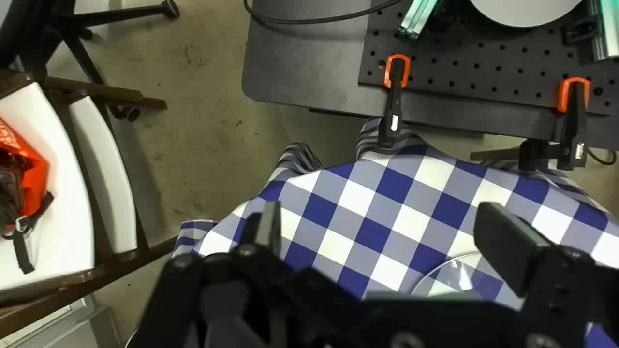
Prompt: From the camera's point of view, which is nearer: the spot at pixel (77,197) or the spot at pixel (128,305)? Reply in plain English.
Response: The spot at pixel (77,197), I think.

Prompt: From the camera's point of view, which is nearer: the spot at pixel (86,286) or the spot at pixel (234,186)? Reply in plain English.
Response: The spot at pixel (86,286), I think.

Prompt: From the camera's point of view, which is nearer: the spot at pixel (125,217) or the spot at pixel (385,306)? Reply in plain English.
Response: The spot at pixel (385,306), I think.

